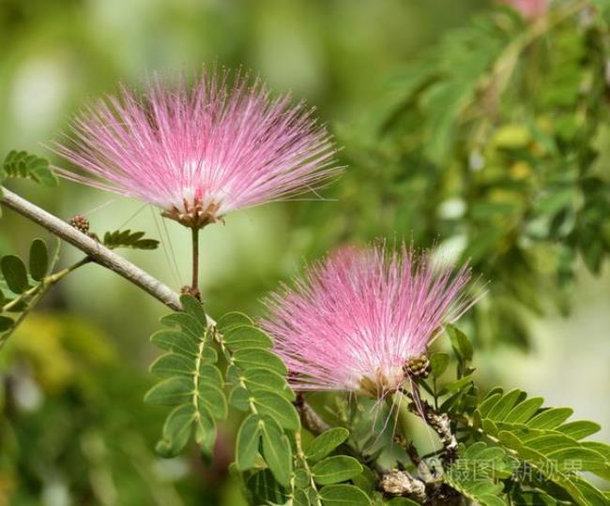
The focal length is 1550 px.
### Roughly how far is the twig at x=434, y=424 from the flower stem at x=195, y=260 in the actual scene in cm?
6.5

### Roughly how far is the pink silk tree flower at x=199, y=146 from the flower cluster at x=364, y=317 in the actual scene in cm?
5.5

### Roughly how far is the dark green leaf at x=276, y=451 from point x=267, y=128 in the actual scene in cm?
8.0

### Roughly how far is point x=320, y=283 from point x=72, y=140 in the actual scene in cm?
6.7

